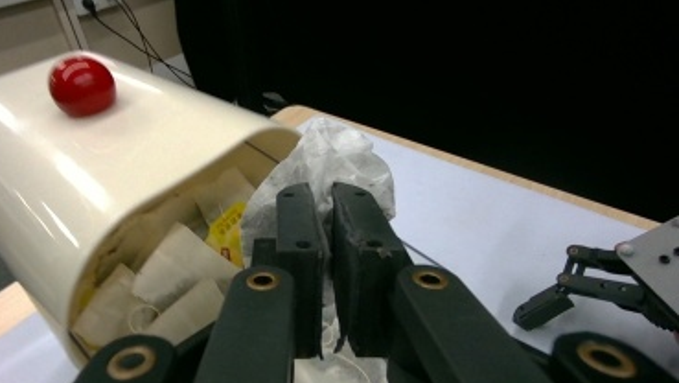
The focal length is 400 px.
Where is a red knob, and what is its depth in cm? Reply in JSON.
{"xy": [83, 83], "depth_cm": 16.0}
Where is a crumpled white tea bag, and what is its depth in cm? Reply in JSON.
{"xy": [332, 155], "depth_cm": 13.0}
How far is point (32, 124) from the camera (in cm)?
16.7
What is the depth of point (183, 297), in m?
0.169
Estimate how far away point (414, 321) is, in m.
0.064
